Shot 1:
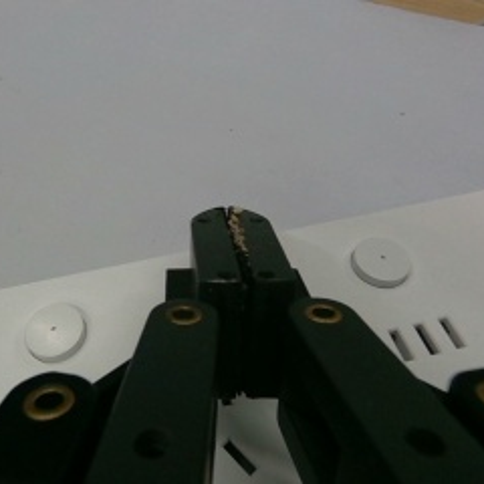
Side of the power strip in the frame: right.
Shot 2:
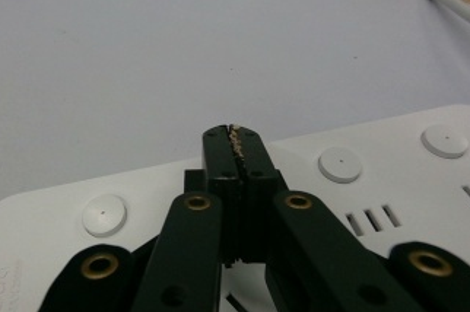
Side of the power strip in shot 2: right.
